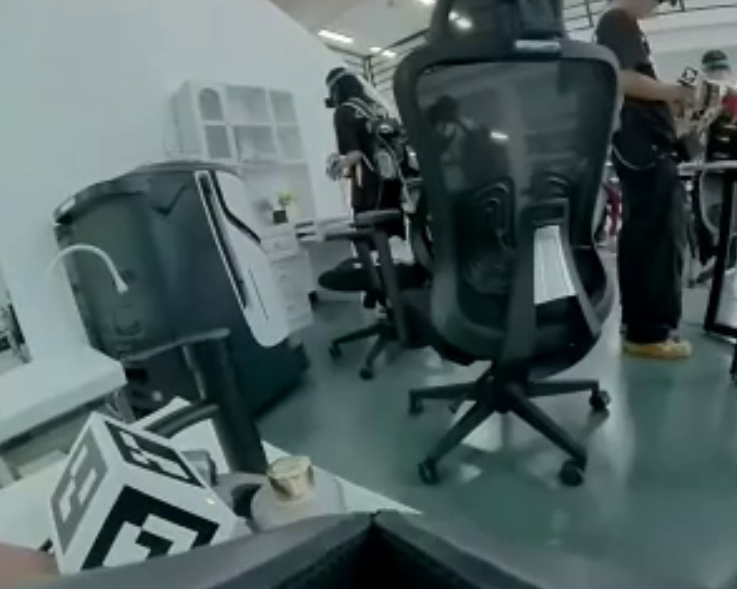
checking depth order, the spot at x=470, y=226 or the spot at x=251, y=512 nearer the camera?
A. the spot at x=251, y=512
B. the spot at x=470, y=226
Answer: A
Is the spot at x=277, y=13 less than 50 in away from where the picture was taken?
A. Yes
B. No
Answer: B
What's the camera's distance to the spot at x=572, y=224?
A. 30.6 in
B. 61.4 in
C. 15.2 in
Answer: A
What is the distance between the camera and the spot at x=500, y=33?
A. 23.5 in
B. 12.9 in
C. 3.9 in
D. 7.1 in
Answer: A
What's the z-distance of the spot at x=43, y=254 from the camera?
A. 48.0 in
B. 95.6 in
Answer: A
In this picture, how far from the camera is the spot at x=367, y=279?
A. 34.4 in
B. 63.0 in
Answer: B
